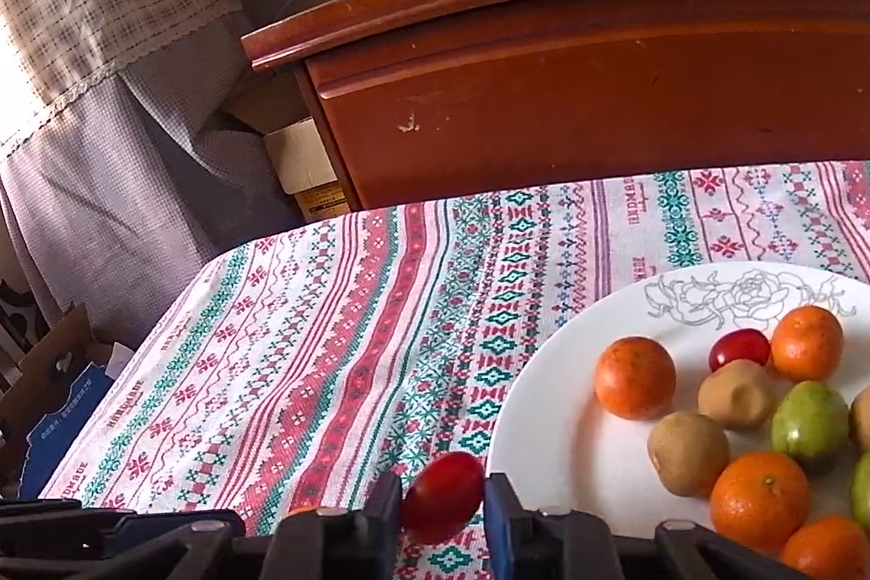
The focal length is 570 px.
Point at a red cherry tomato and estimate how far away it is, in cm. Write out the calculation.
Pixel: (444, 495)
Edge pixels: (407, 535), (479, 461)
Size in pixels = √((479 - 407)² + (535 - 461)²) = 103 px
Real size ≈ 2.6 cm
Distance = focal length × real size / size in pixels = 570 × 2.6 / 103 = 14.4 cm
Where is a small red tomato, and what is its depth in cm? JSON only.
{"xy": [746, 343], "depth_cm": 19.9}
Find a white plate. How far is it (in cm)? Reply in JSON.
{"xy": [563, 454], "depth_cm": 20.3}
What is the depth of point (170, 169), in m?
0.513
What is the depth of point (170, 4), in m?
0.475
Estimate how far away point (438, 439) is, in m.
0.238
